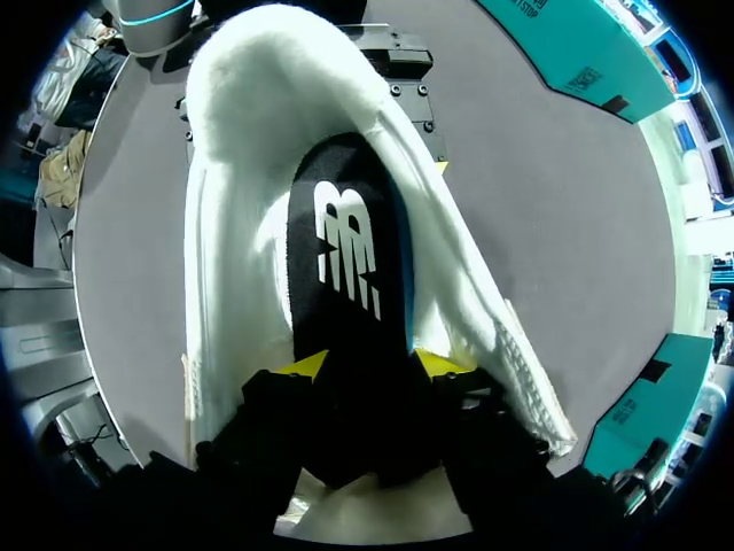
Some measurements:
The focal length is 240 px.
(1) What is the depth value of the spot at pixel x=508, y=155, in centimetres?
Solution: 15.2
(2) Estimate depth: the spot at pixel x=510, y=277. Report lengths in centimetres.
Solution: 14.8
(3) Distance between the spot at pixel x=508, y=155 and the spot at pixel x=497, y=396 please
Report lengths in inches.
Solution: 6.6
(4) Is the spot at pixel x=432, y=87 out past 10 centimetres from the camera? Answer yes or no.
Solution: yes
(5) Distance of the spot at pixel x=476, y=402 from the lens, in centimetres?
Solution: 6.3
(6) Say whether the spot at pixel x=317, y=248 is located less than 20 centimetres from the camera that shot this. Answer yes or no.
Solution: yes
